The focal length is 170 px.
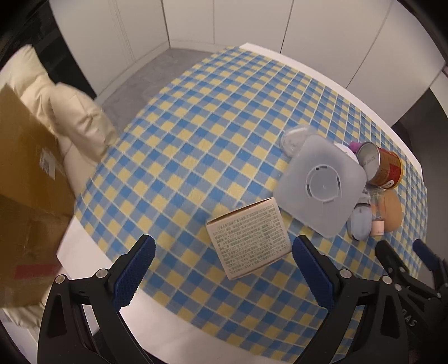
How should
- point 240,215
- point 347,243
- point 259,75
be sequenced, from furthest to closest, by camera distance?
point 259,75, point 347,243, point 240,215

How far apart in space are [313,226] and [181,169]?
143 mm

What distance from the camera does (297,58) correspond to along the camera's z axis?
2.414ft

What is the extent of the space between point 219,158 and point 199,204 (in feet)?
0.176

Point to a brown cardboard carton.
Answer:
[24,190]

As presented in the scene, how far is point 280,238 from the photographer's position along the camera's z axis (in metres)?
0.108

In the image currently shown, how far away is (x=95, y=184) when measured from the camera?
0.554 feet

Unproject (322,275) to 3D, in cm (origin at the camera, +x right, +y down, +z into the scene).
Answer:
(4.8, 4.2, 6.4)

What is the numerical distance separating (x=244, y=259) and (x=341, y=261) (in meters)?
0.135

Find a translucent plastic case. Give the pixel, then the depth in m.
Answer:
(322, 184), 0.135 m

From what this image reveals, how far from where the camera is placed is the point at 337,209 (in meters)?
0.133

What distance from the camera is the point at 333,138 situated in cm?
19.8

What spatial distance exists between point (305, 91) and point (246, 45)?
0.181 meters

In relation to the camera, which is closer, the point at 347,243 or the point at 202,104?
the point at 347,243

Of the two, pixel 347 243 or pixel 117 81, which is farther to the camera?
pixel 117 81

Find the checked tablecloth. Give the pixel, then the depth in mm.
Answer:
[196, 145], 187 mm

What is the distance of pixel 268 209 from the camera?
4.40 inches

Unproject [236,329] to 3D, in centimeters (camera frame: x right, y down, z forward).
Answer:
(1.4, 13.9, 12.7)

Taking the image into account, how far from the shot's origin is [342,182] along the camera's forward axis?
5.14 inches

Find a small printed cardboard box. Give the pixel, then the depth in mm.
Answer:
(247, 236), 107 mm

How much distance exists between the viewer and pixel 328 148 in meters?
0.133
